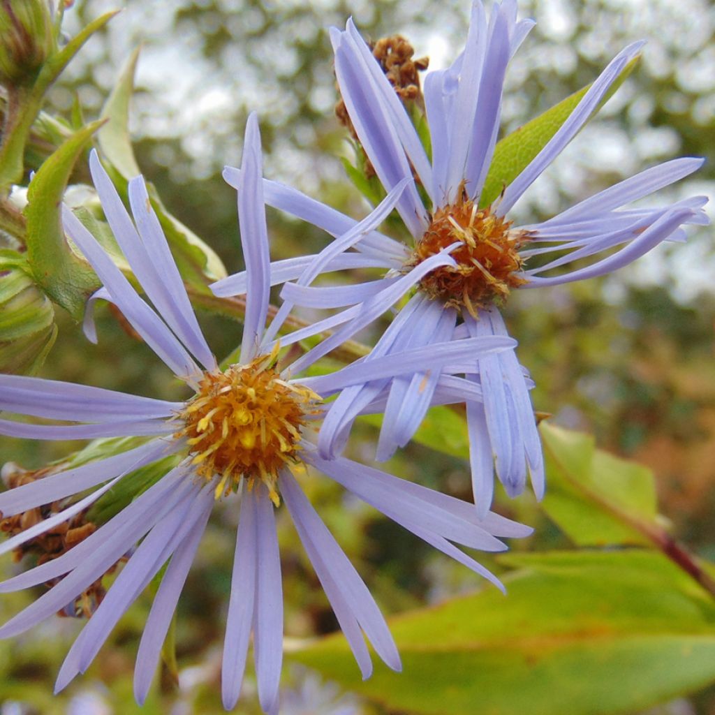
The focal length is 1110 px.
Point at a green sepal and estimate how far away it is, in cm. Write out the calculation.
Position in the image: (52, 234)
Edge pixels: (57, 150), (75, 319)
Span in the image = √((75 - 57)² + (319 - 150)²) = 170 px
Real span ≈ 1.1 cm
Depth = focal length × real span / span in the image = 1110 × 1.1 / 170 = 7.2 cm
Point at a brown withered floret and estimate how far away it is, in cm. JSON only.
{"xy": [396, 77], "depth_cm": 8.1}
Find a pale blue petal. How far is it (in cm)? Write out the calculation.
Position in the image: (253, 241)
Edge pixels: (253, 113), (253, 357)
Span in the image = 357 - 113 = 244 px
Real span ≈ 1.5 cm
Depth = focal length × real span / span in the image = 1110 × 1.5 / 244 = 6.8 cm
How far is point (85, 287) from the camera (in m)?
0.072
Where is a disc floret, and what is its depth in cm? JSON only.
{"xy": [246, 424], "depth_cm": 7.5}
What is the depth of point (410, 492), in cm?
6.9
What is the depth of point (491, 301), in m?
0.076
